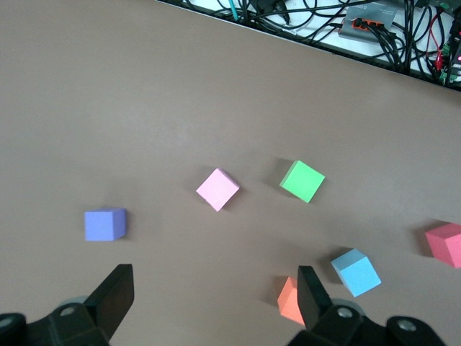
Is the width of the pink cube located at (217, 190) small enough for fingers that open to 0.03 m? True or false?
False
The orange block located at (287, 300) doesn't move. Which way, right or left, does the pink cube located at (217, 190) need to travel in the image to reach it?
Right
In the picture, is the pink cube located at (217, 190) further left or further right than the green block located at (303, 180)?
Left
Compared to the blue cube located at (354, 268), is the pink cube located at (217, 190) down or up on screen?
Up
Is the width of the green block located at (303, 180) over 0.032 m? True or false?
True
